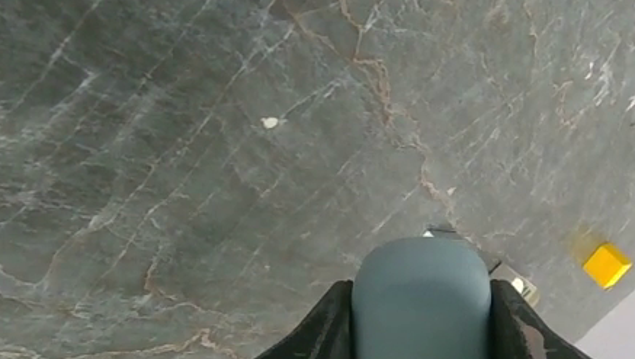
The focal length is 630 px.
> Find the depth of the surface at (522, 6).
~7.2 in
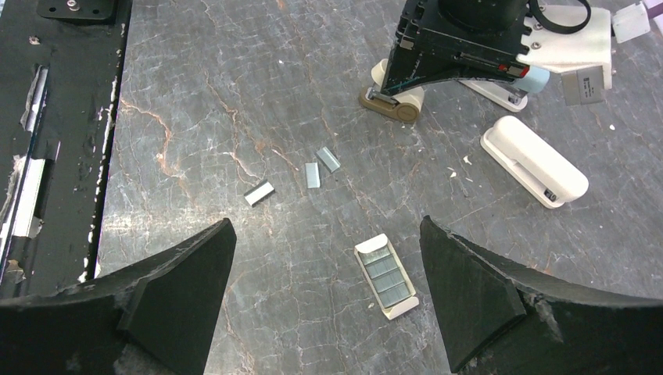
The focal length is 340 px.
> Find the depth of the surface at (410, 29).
~9.5 in
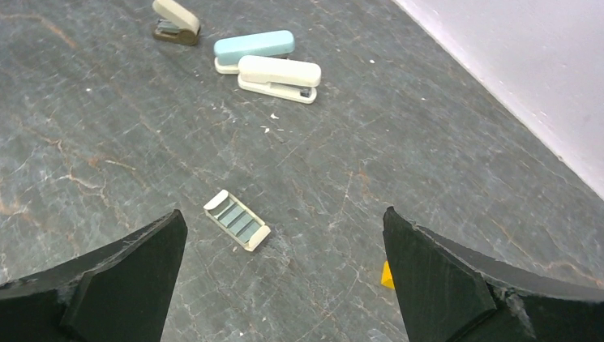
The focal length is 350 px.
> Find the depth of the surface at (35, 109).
~15.1 in
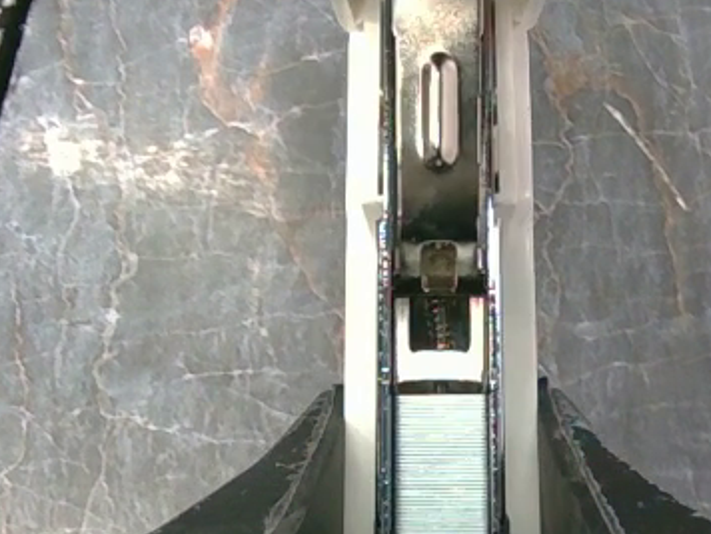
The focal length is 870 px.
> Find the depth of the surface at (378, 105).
~5.2 in
